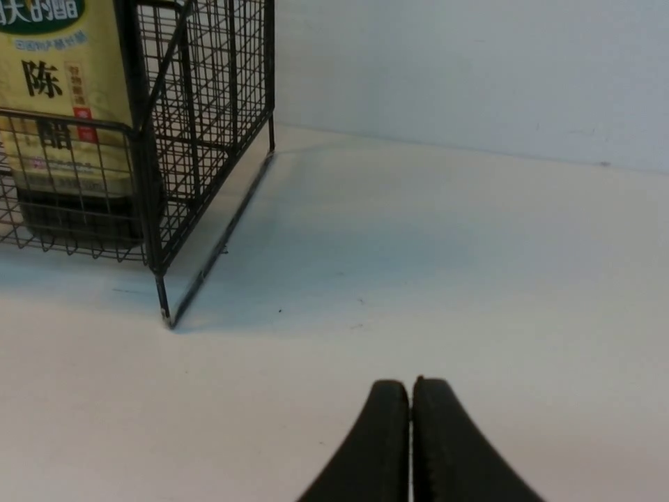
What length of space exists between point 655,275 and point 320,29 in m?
0.342

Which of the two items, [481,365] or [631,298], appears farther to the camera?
[631,298]

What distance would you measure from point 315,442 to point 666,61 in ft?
1.437

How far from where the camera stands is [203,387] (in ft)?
1.102

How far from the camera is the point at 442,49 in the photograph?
0.547 m

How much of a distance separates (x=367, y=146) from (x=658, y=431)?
360 mm

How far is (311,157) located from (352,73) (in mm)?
87

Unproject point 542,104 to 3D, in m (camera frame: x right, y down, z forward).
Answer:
(0.187, -0.132, 0.559)

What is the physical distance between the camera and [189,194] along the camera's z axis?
39.2 centimetres

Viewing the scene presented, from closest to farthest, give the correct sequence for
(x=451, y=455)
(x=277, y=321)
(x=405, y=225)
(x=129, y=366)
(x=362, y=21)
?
(x=451, y=455) → (x=129, y=366) → (x=277, y=321) → (x=405, y=225) → (x=362, y=21)

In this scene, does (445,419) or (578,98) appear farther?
(578,98)

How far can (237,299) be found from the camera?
0.397 metres

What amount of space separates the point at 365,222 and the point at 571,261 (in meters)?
0.155

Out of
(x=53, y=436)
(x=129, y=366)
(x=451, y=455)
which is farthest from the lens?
(x=129, y=366)

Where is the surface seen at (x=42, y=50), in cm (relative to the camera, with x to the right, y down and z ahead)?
(-12.7, -8.8, 29.2)

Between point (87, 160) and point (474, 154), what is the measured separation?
0.368 m

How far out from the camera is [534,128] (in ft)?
1.880

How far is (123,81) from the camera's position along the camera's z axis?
30.7 centimetres

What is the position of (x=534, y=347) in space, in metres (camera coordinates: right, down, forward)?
(0.121, 0.058, 0.372)

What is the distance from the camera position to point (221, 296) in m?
0.399

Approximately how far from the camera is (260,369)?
348 mm

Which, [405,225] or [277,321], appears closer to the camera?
[277,321]

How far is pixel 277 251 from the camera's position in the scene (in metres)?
0.441
